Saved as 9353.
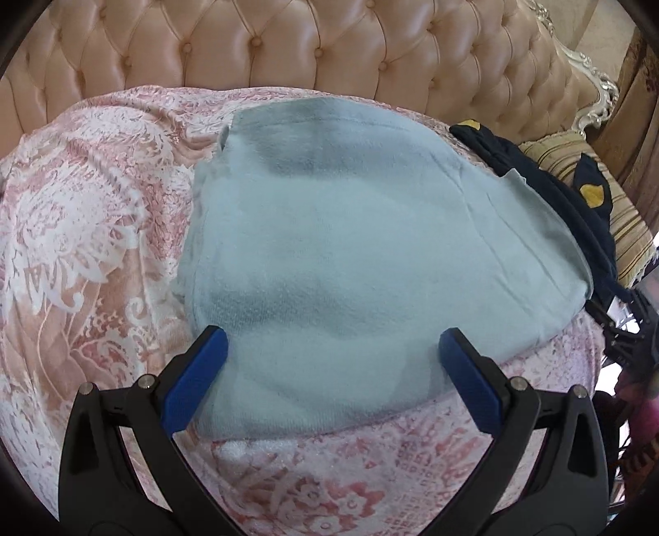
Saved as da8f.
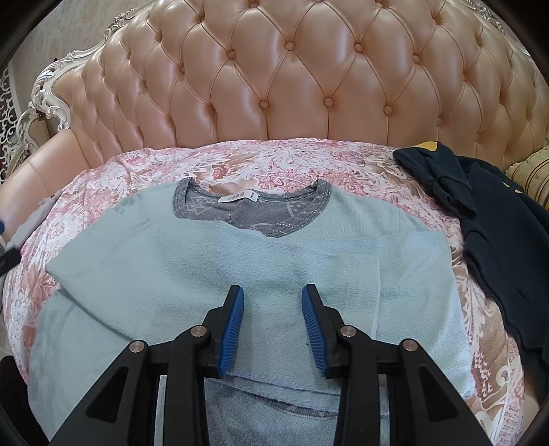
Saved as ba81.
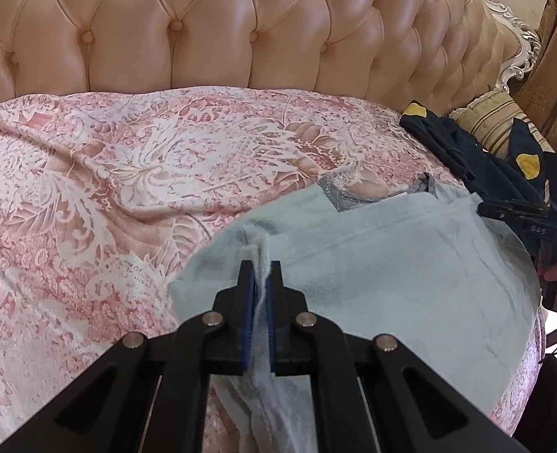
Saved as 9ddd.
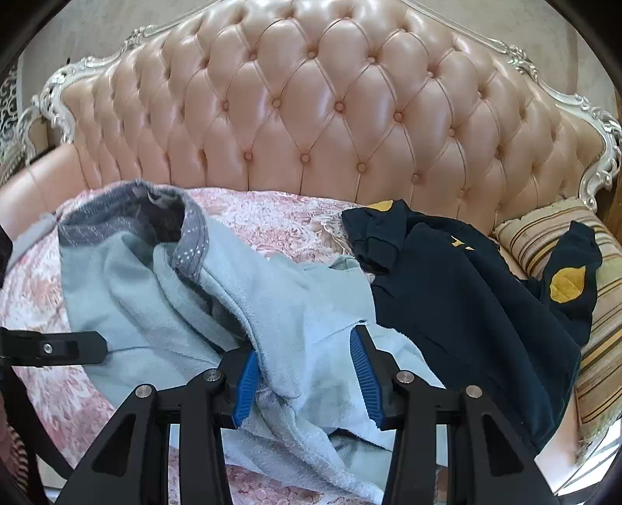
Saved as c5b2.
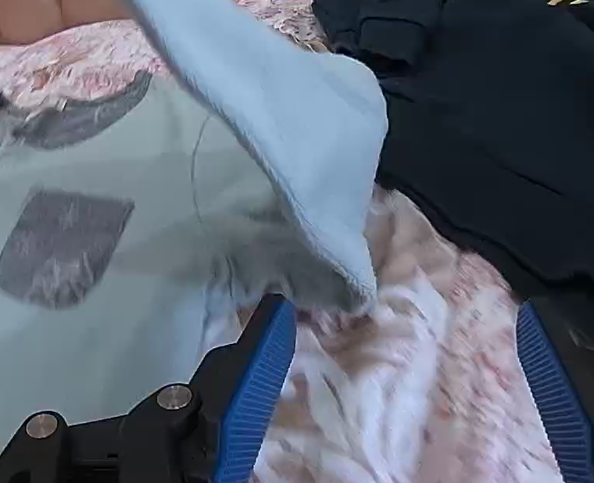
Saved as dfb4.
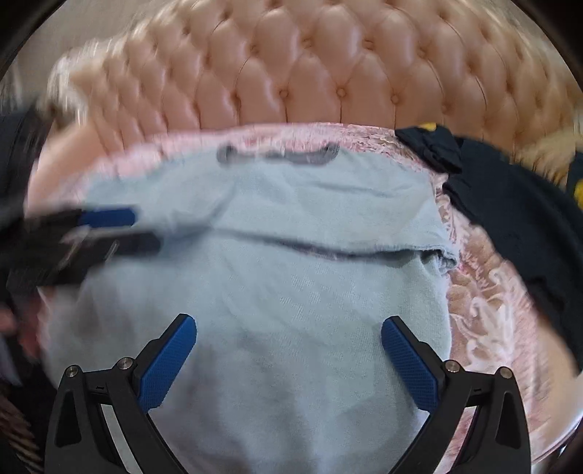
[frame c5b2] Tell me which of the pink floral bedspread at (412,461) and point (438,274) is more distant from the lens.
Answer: point (438,274)
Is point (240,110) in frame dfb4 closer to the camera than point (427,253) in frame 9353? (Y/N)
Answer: N
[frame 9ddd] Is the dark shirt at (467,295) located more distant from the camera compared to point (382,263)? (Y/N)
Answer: N
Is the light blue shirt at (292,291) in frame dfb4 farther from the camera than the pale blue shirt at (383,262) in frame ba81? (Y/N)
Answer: N
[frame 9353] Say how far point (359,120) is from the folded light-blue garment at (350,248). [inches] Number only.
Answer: 4.0
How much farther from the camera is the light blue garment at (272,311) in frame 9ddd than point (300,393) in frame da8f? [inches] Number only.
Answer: 1.4
